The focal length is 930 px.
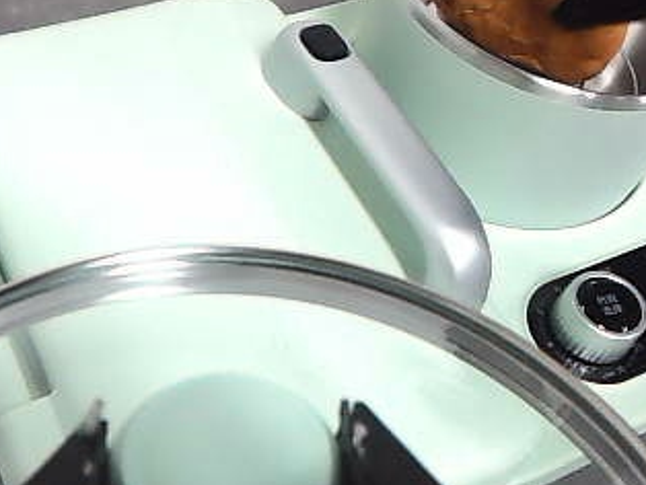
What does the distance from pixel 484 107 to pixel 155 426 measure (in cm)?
29.6

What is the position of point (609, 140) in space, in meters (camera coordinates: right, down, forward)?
(0.115, -0.041, 0.391)

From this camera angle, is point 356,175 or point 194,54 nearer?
point 356,175

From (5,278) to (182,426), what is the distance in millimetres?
254

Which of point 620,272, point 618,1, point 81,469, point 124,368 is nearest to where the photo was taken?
point 81,469

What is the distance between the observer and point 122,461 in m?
0.11

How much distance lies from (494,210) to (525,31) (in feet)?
0.26

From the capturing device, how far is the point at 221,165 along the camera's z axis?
0.38 m

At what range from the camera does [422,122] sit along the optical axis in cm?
40.7

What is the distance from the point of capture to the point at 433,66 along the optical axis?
0.39m

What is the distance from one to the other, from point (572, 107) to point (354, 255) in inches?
4.01

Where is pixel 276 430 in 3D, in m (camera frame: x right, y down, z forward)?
(-0.006, 0.023, 0.114)

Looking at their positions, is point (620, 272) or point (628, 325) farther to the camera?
point (620, 272)

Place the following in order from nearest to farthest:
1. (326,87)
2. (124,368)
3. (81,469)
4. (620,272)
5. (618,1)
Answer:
(81,469), (124,368), (326,87), (618,1), (620,272)

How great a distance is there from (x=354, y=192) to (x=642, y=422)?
0.14 m

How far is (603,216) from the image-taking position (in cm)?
44.7

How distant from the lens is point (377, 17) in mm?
411

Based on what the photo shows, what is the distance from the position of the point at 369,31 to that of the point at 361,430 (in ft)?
1.08

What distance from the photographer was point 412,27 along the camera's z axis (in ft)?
1.27

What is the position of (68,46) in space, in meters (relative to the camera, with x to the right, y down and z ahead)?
(-0.112, -0.087, 0.402)

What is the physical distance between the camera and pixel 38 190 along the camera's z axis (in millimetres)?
354

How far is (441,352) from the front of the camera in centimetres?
19.0

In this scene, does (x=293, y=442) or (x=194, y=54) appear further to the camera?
(x=194, y=54)
